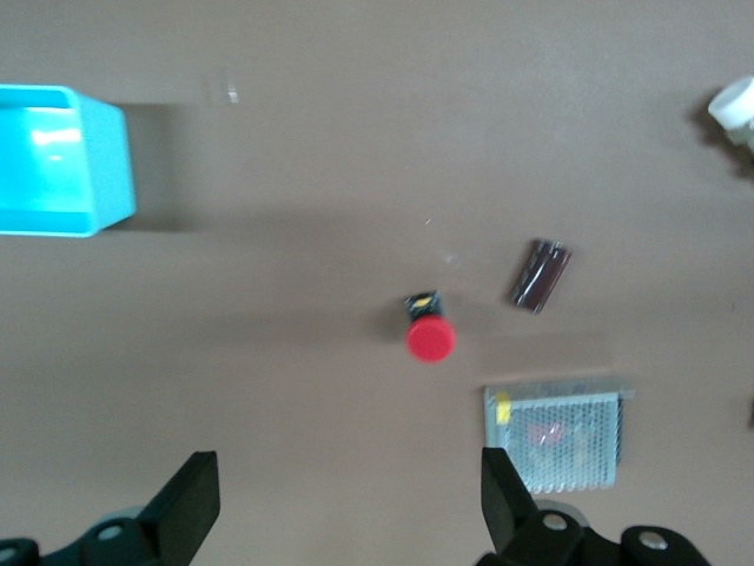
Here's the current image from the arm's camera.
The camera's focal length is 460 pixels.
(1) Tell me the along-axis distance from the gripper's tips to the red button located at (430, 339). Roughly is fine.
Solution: About 0.20m
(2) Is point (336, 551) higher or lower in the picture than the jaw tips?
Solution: Lower
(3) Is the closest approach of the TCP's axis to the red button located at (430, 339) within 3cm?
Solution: Nope
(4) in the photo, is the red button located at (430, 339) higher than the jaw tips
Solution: Yep
